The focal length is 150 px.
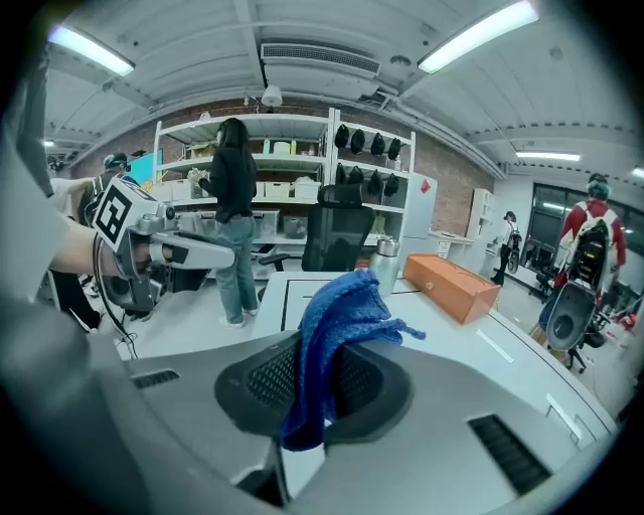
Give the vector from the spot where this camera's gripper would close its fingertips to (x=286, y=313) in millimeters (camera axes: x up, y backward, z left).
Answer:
(-60, -176, 60)

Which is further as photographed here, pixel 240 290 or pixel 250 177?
pixel 240 290

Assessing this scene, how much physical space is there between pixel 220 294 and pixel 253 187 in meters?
0.85

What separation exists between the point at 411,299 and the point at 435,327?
10.3 centimetres

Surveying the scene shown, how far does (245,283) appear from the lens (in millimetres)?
1180

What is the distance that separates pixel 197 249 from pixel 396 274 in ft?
1.21

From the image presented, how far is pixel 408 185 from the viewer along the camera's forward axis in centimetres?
157.9

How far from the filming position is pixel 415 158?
83.03 inches

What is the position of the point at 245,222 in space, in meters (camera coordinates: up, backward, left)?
(0.238, -1.029, 0.551)

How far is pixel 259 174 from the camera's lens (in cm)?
183.1

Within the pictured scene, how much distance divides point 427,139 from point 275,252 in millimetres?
3227

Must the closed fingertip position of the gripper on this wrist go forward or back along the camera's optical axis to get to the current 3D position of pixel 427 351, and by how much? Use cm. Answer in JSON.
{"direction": "forward", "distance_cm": 9.3}

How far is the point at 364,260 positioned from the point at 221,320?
5.849ft

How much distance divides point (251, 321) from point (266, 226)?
3.015 feet

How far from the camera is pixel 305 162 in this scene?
1437 mm

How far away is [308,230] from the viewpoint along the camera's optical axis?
3.856ft

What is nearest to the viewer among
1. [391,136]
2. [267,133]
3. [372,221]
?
[372,221]

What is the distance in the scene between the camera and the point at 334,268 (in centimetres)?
104.7

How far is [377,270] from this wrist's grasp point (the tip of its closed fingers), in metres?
0.28

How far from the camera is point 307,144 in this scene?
70.89 inches

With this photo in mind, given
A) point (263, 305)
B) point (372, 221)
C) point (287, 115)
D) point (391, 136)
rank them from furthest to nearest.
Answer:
1. point (391, 136)
2. point (287, 115)
3. point (372, 221)
4. point (263, 305)

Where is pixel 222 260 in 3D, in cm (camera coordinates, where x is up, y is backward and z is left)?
(-0.5, -15.3, 10.9)

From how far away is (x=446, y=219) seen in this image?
257.3 cm

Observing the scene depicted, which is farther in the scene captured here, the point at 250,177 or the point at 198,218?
the point at 198,218

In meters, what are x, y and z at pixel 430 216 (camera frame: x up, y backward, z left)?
(0.534, -1.800, -1.505)

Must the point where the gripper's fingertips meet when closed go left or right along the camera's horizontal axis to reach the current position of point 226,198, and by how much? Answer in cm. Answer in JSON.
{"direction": "left", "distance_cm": 63.0}
